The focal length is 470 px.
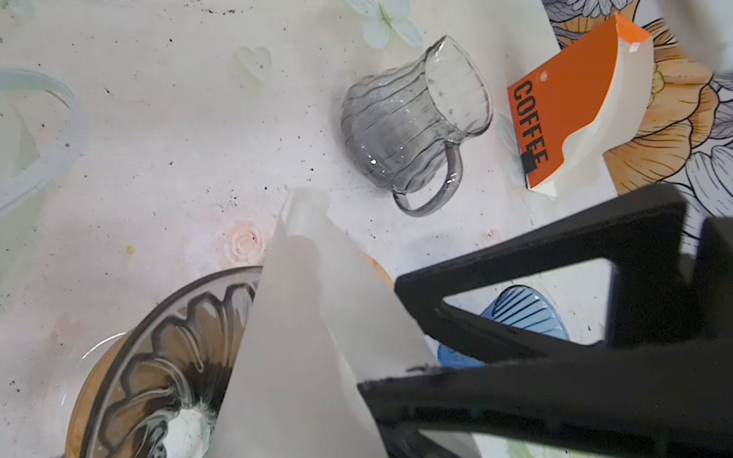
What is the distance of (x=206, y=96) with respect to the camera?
0.362 metres

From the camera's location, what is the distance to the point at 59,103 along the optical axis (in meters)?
0.285

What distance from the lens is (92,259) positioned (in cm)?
27.6

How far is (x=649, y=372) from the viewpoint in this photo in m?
0.097

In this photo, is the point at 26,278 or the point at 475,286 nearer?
the point at 475,286

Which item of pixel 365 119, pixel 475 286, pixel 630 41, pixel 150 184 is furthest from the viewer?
pixel 630 41

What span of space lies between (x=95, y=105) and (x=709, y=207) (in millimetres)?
759

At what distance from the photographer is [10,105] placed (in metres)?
0.264

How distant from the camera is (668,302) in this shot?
0.506 feet

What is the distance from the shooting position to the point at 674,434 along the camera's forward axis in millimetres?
89

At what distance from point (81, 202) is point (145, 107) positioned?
0.085m

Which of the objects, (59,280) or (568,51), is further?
(568,51)

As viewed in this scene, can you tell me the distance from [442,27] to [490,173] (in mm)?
171

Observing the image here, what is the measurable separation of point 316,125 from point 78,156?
0.687 ft

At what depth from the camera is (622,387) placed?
0.315 ft

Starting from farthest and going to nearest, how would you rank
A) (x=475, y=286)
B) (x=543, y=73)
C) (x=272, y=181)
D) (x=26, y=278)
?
(x=543, y=73) > (x=272, y=181) > (x=26, y=278) > (x=475, y=286)

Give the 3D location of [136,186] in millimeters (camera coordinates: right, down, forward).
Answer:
(-161, -28, 306)

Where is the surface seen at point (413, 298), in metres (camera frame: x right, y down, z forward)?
(0.014, 0.022, 0.169)

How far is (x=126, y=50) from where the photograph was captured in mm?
326

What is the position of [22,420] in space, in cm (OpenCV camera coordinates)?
(-19.1, 10.1, 23.2)

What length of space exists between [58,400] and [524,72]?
637mm

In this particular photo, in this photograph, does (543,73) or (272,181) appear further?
(543,73)
